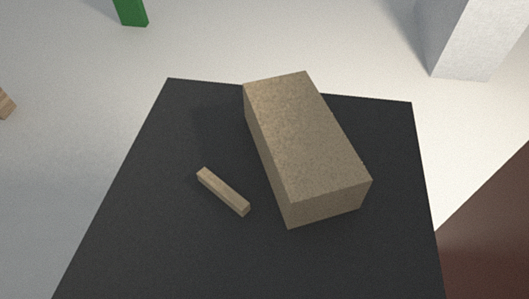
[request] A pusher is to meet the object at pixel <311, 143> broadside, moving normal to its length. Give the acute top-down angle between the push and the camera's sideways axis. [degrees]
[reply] 17°.
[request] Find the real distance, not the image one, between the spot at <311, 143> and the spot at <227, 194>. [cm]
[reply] 15.6 cm.
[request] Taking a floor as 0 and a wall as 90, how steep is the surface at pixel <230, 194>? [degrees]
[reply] 0°.
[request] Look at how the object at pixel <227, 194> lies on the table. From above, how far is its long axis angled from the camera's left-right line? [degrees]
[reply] 41°.
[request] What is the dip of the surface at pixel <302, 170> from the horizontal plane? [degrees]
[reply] 0°.
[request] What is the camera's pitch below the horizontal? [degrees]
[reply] 52°.
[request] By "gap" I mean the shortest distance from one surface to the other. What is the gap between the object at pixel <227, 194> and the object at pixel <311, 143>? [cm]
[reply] 4.6 cm.
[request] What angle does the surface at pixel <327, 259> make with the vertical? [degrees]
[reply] 90°.
